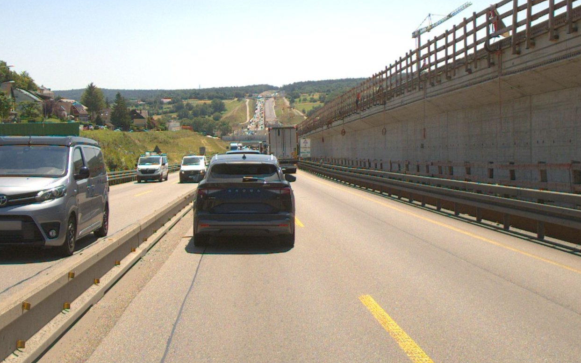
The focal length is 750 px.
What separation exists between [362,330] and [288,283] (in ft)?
8.56

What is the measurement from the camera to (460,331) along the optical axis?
692 cm

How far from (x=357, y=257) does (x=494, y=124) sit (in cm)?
1774

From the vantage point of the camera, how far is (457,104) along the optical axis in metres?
31.9

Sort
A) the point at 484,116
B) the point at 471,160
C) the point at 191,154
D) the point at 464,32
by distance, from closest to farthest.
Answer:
the point at 464,32 → the point at 484,116 → the point at 471,160 → the point at 191,154

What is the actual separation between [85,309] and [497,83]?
20.5 meters

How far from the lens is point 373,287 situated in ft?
29.9

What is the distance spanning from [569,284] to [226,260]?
16.1 feet

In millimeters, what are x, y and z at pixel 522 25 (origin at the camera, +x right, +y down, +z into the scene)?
(6820, -4382, 22349)

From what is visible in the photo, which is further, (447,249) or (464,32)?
(464,32)

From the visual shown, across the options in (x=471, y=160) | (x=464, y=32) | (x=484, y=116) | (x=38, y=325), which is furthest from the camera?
(x=471, y=160)

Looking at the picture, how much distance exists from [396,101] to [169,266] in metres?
31.3

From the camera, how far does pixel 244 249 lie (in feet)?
42.6

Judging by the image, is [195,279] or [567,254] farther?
[567,254]

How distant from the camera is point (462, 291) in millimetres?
9089

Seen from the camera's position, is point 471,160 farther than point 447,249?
Yes

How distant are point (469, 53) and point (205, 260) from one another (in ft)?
59.9

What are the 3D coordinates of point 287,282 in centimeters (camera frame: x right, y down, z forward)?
(-4, 122, 958)

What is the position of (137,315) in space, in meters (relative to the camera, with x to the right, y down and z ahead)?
(-1.53, 1.27, 7.49)

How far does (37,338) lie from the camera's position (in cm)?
584

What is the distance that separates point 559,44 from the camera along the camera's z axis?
1990 cm

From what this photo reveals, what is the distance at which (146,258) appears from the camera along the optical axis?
1184 cm

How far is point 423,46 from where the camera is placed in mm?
33699
